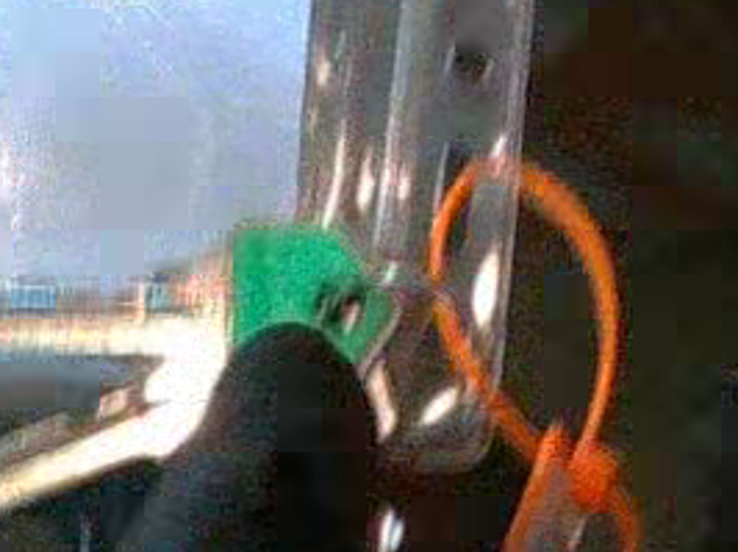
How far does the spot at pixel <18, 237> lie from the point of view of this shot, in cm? ~13.4 centimeters.
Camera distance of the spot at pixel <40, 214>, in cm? ~13.4 centimeters.
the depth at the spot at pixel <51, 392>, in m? ~0.133 meters.
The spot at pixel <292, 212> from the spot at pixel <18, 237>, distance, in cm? ~3.2 centimeters.
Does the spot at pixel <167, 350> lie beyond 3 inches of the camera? Yep.
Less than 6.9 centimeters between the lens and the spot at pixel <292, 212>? Nope.
